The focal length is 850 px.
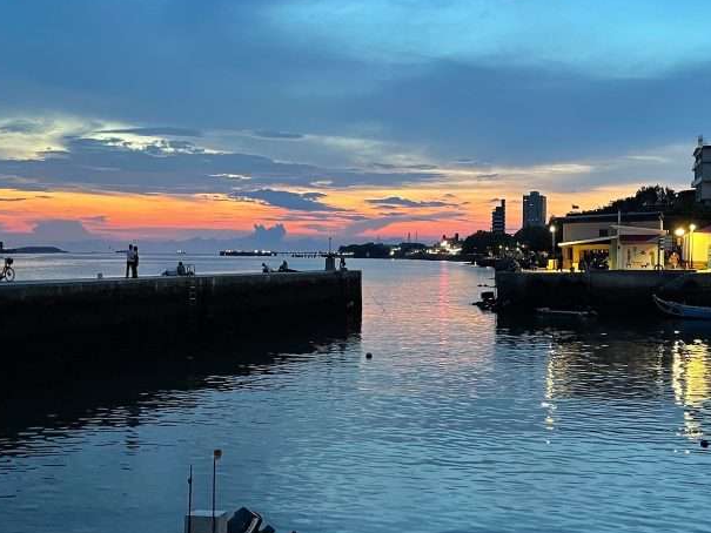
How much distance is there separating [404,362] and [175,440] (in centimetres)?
2377

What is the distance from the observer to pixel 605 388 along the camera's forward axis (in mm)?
39693

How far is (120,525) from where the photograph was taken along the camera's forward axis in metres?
19.5

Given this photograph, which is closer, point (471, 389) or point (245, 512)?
point (245, 512)

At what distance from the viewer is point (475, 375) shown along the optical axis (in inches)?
1758

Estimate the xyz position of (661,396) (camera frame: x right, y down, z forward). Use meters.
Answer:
(13.65, 5.81, 36.88)

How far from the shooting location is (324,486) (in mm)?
22709

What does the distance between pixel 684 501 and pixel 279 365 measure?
104ft

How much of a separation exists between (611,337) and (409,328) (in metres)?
19.7

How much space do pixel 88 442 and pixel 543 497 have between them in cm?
1526

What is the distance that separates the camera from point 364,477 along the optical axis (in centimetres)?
2358

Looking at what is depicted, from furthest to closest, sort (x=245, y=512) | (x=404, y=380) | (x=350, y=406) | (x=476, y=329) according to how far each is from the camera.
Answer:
(x=476, y=329), (x=404, y=380), (x=350, y=406), (x=245, y=512)

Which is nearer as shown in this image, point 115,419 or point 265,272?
point 115,419

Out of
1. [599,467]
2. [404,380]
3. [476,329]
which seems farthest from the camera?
[476,329]

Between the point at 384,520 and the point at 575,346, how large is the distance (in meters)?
39.7

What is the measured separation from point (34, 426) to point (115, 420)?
277 cm

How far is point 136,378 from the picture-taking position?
43.5 meters

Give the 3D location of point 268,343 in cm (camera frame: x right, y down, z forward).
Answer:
(-613, 557, 6188)

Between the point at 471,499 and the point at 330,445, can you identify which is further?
the point at 330,445

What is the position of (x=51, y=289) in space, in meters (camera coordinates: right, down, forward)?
(-15.45, 1.25, 45.49)

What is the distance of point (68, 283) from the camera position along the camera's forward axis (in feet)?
157

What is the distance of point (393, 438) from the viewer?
28883 millimetres

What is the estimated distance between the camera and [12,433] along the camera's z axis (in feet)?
97.0
